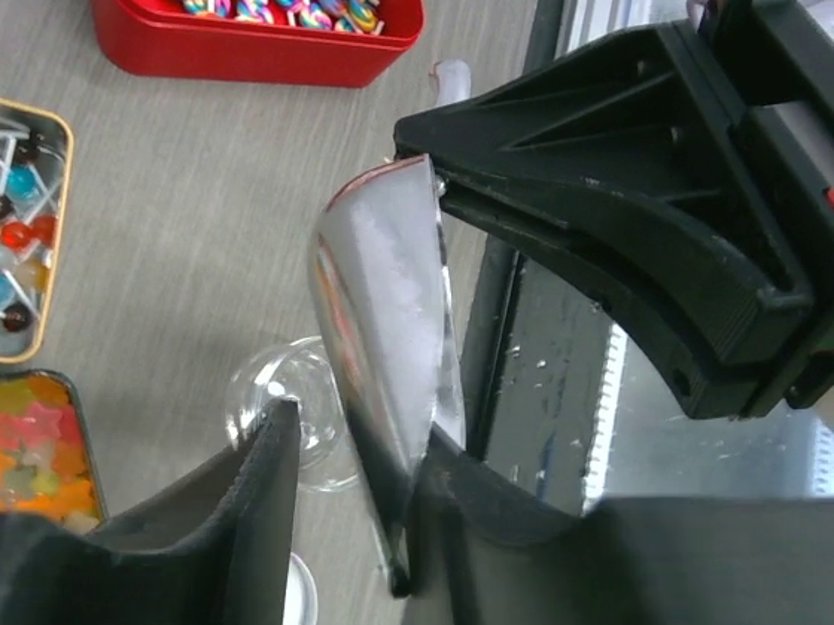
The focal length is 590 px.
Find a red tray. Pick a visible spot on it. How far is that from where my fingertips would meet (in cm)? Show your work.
Where the fingertips would meet: pixel (345, 412), depth ≈ 14.9 cm
Red tray: pixel (146, 33), depth ≈ 28.9 cm
Forward = object depth - fingertip depth = 28.9 - 14.9 = 14.0 cm
Right of the fingertips ≈ -10.3 cm
Down from the fingertips ≈ -17.2 cm
Straight-line distance = √(forward² + right² + down²) = √(14.0² + (-10.3)² + (-17.2)²) = 24.5 cm
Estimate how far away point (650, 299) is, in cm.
15.0
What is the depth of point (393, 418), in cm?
12.2
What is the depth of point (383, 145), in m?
0.41
